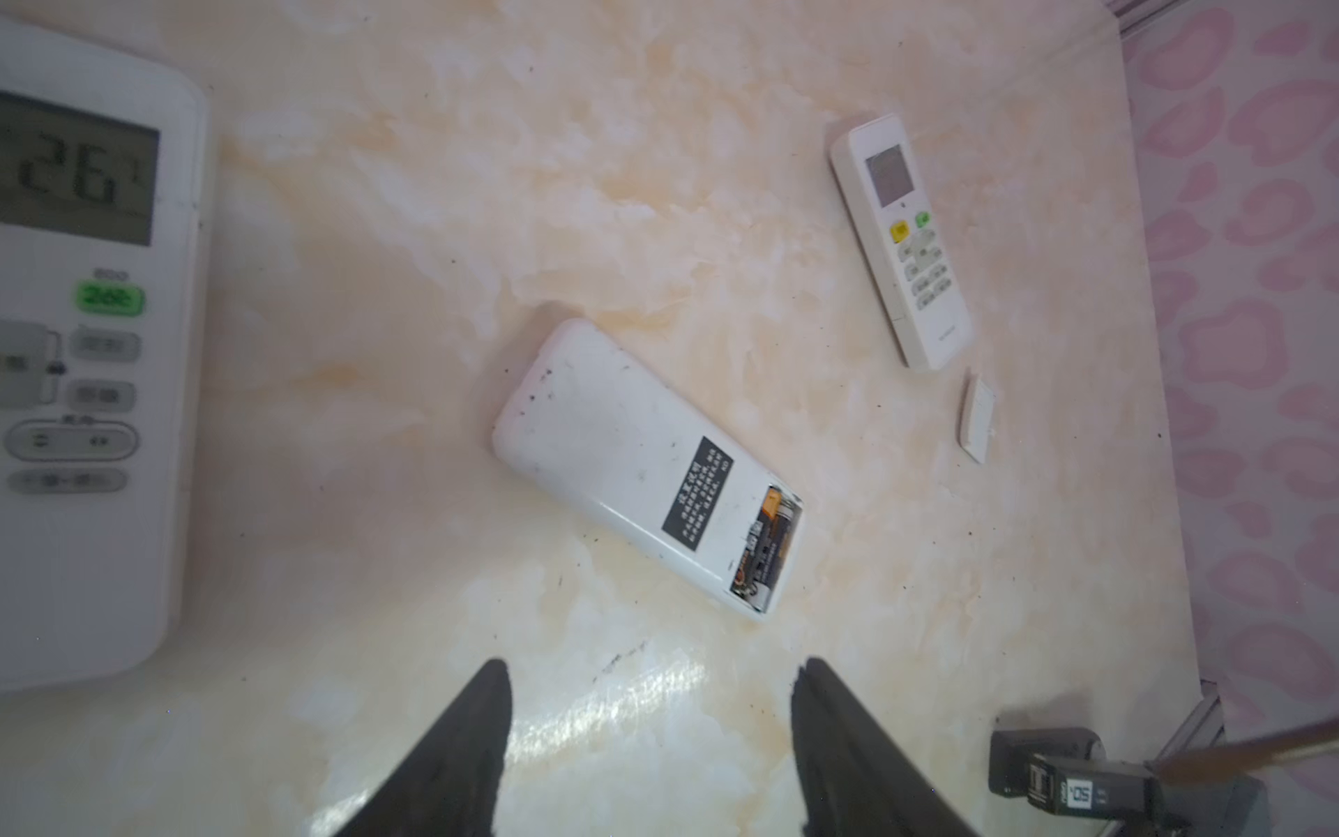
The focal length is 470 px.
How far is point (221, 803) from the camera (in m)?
0.118
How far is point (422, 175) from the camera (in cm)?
15.3
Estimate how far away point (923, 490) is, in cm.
27.6
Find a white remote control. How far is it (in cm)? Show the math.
Pixel: (872, 152)
Opposite edges: (861, 125), (945, 364)
Apparent size = √((945 - 861)² + (364 - 125)²) = 253 px
Physical size ≈ 13.1 cm
Depth = focal length · physical size / apparent size = 470 · 13.1 / 253 = 24.3 cm
